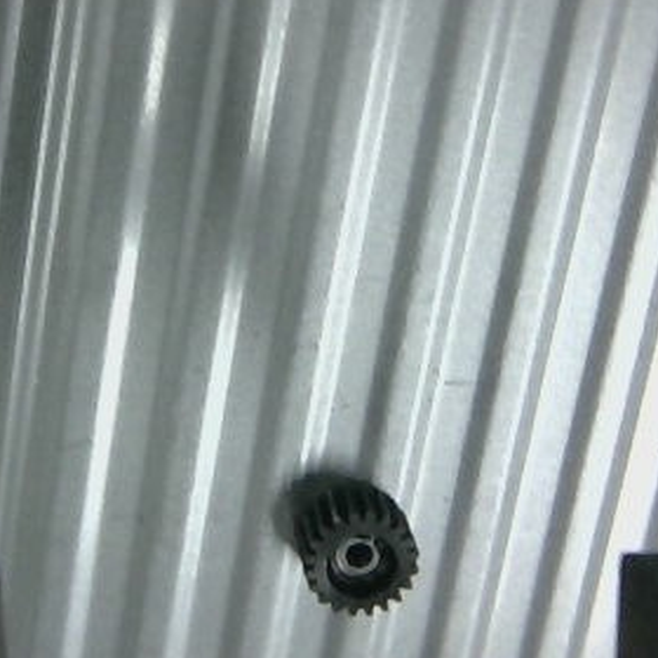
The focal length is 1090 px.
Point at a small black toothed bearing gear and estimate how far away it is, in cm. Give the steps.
Position in the image: (356, 546)
Opposite edges: (335, 482), (376, 604)
Span in the image = sqrt((376 - 335)**2 + (604 - 482)**2) = 129 px
Real span ~ 2.4 cm
Depth = focal length * real span / span in the image = 1090 * 2.4 / 129 = 20.3 cm
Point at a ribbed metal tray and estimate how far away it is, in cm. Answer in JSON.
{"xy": [457, 83], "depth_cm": 19.7}
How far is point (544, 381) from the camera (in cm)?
21.0
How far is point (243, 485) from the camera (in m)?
0.21
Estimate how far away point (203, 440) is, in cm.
20.8
